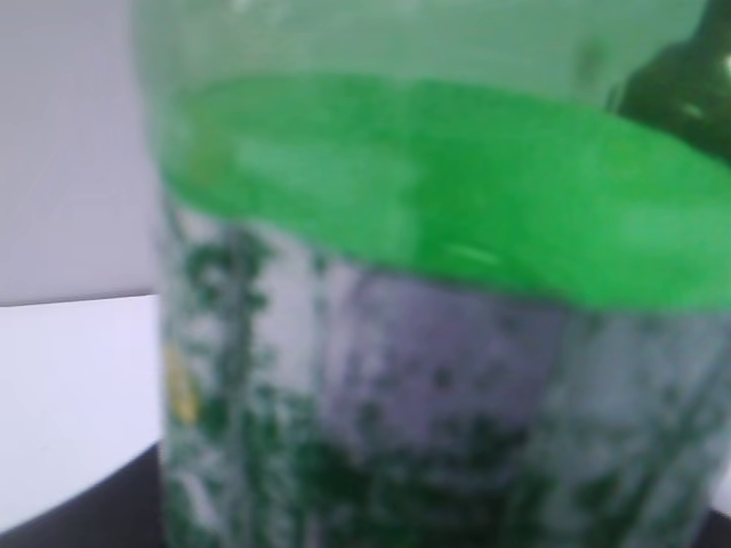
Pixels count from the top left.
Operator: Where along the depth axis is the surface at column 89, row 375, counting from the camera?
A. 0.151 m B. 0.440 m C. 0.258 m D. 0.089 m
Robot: C.
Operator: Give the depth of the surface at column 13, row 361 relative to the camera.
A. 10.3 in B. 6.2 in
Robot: A.
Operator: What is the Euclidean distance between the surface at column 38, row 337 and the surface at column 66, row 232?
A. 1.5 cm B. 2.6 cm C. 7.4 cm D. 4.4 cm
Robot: C.
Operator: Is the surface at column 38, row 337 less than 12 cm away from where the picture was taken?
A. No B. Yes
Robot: A.
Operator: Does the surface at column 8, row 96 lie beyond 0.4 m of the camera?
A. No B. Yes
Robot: A.
